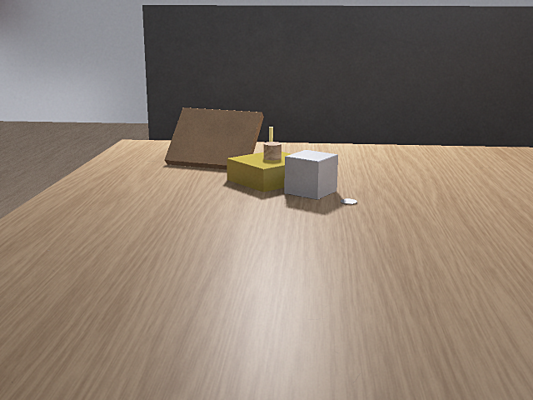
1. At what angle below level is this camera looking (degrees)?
17 deg.
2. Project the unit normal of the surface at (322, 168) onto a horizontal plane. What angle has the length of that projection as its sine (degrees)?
90 deg.
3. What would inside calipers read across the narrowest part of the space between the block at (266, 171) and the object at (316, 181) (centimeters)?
1.0 cm.
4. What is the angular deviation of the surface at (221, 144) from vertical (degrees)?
44 deg.
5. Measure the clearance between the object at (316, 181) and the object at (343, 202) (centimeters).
2.7 cm.
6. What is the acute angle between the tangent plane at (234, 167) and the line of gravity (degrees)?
0 deg.
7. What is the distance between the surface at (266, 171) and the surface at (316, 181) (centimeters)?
7.5 cm.
